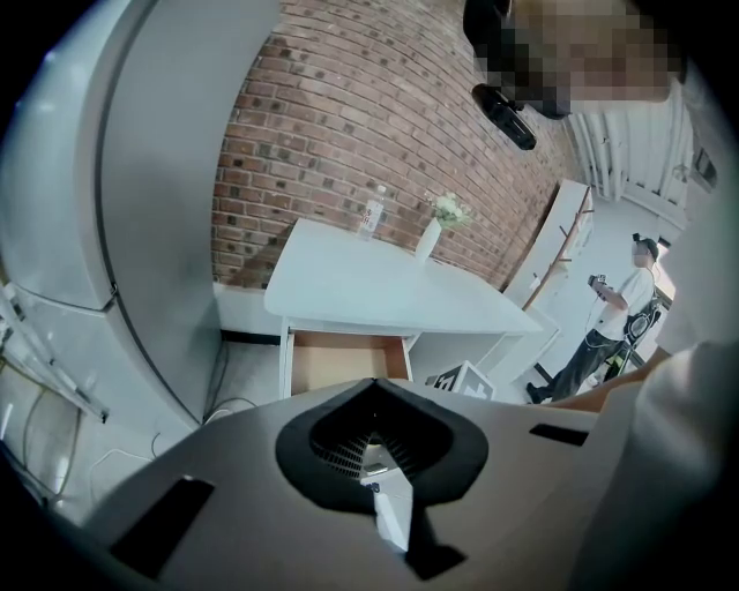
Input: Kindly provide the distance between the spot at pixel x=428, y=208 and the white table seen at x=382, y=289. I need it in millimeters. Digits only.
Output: 674
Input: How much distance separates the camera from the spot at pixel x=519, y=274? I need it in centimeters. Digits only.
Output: 129.5
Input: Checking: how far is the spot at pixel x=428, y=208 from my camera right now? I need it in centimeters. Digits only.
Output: 81.8
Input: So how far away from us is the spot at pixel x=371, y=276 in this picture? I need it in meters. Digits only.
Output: 0.416
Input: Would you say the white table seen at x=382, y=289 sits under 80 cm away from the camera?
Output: Yes.
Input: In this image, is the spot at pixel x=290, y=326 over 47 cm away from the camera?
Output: No.
